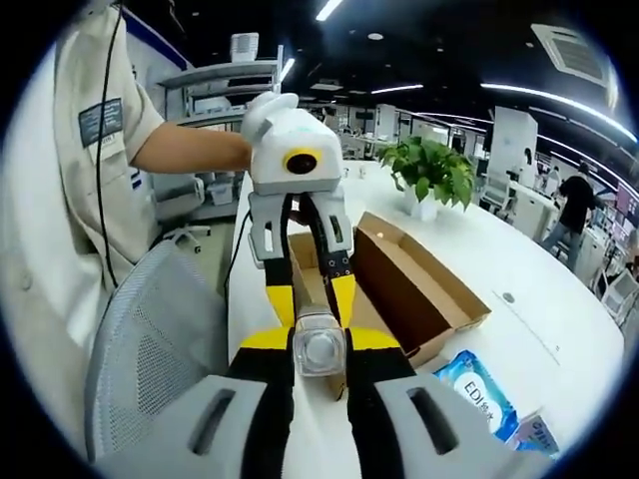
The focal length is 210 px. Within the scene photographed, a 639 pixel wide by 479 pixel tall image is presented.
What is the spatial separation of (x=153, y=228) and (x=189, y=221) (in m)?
0.491

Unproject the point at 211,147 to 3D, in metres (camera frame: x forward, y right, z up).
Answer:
(0.237, -0.146, 0.119)

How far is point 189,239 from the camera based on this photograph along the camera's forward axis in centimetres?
197.5

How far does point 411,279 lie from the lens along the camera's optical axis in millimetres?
293

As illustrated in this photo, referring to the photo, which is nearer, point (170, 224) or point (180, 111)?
point (170, 224)

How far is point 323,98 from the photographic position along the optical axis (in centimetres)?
575.5

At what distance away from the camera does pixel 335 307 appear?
162 mm

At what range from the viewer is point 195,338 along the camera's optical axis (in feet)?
0.862

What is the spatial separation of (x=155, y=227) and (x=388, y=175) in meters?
2.314

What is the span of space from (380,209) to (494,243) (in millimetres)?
469

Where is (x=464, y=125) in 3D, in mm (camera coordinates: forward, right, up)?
(4483, 4266, 3270)

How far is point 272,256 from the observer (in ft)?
0.536

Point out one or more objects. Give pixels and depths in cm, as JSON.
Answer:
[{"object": "cardboard shoe box", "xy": [399, 284], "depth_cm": 31.4}]

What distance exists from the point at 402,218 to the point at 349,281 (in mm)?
620

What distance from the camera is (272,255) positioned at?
16.4 centimetres

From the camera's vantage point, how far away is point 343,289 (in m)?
0.166

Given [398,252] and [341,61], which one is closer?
[398,252]

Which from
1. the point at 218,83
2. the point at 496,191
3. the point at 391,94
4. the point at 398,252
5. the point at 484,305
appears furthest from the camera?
the point at 391,94
